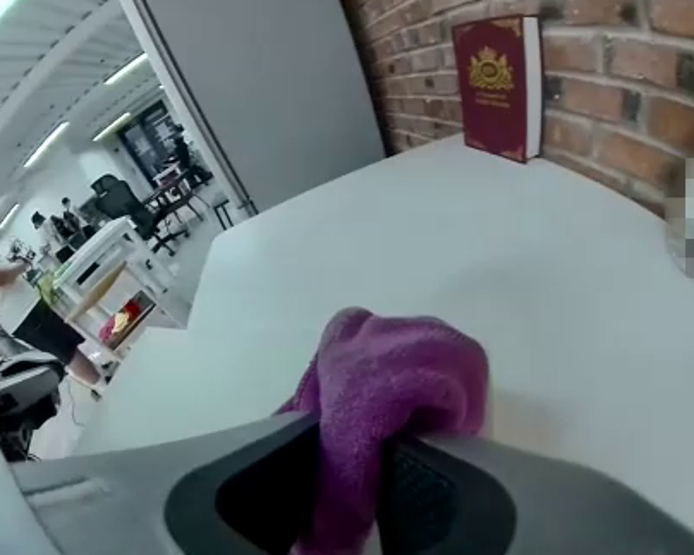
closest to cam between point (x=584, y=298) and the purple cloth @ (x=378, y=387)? Out of point (x=584, y=298) and the purple cloth @ (x=378, y=387), closest to the camera is the purple cloth @ (x=378, y=387).
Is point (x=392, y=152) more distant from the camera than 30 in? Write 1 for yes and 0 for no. 1
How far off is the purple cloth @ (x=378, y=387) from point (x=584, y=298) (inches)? The vector from point (x=584, y=298) to the purple cloth @ (x=378, y=387) has a length of 8.5 in.
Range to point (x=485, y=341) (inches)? From where the picture was taken, point (x=485, y=341) is about 7.4 in away.
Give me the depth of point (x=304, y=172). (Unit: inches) Point (x=304, y=172) sits 32.2 in from the camera.
